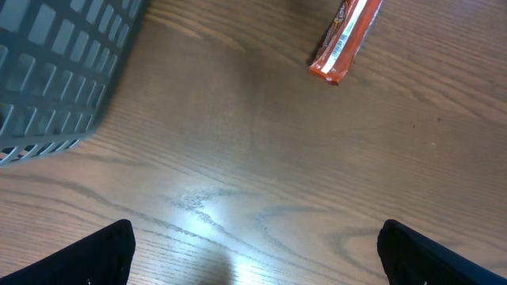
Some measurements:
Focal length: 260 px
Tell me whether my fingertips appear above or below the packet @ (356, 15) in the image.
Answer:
below
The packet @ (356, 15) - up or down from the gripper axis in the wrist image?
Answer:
up
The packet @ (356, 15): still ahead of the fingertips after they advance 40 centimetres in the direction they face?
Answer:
no
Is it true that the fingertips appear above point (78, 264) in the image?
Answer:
yes
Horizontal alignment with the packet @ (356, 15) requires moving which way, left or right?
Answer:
right
